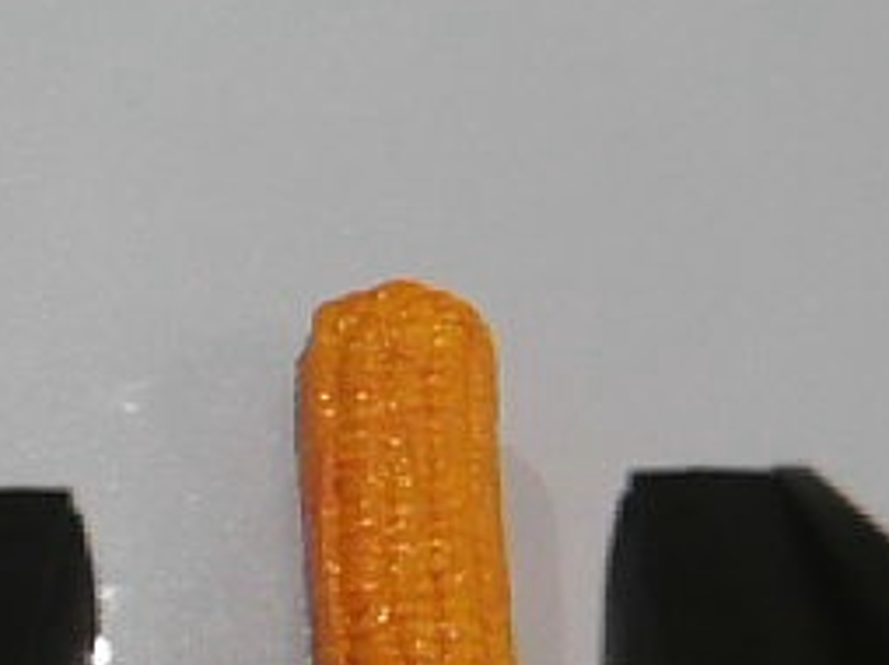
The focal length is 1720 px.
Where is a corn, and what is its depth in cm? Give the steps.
Position in the image: (397, 372)
Opposite edges: (313, 606), (509, 592)
Span in the image = √((509 − 313)² + (606 − 592)²) = 196 px
True span ≈ 3.9 cm
Depth = focal length × true span ÷ span in the image = 1720 × 3.9 ÷ 196 = 34.2 cm
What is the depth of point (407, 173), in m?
0.48
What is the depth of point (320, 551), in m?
0.35
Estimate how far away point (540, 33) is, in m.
0.52
